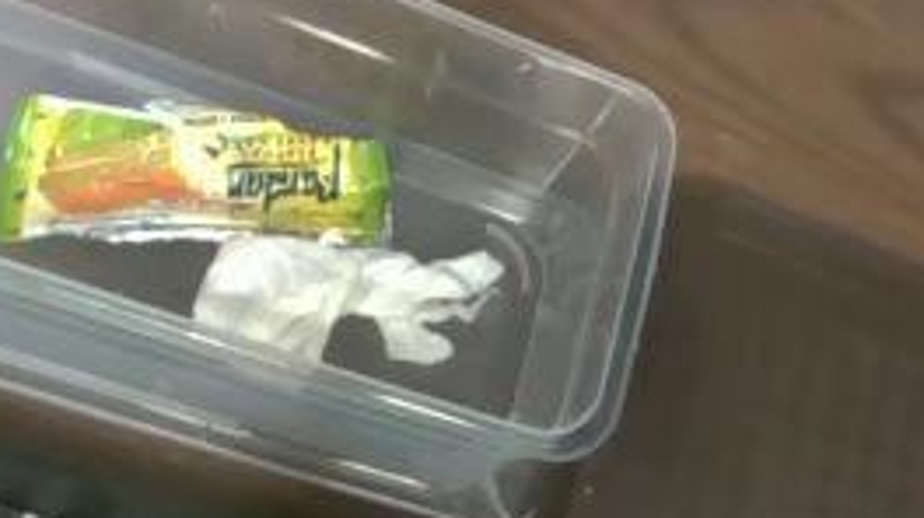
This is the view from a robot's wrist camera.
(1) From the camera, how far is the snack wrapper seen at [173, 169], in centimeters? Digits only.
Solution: 40.9
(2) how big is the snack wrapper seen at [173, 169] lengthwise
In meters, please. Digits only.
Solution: 0.132
